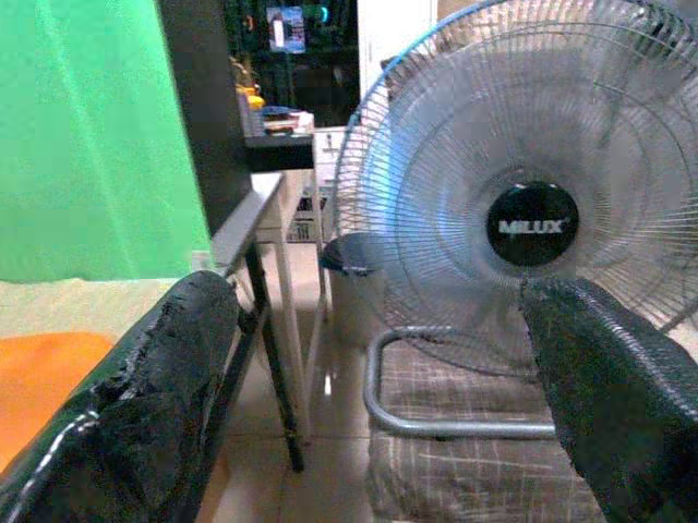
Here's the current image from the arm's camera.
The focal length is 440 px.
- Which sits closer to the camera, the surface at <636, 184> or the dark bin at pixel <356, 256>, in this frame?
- Pretty sure it's the surface at <636, 184>.
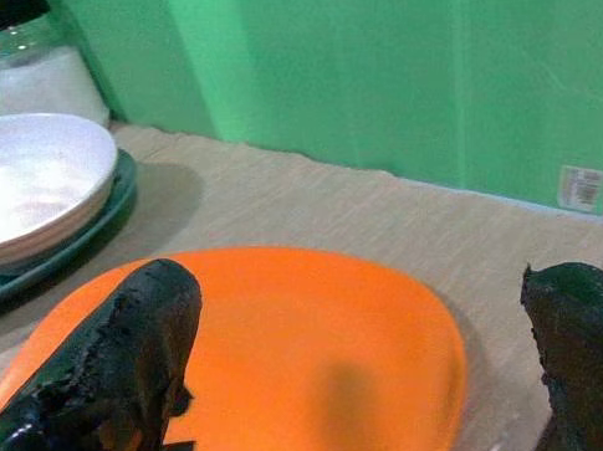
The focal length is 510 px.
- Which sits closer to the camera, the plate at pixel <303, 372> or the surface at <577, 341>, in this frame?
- Pretty sure it's the surface at <577, 341>.
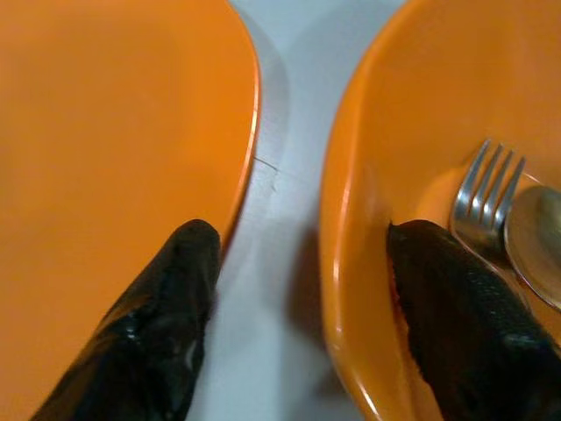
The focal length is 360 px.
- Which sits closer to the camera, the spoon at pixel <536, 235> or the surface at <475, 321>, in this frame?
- Pretty sure it's the surface at <475, 321>.
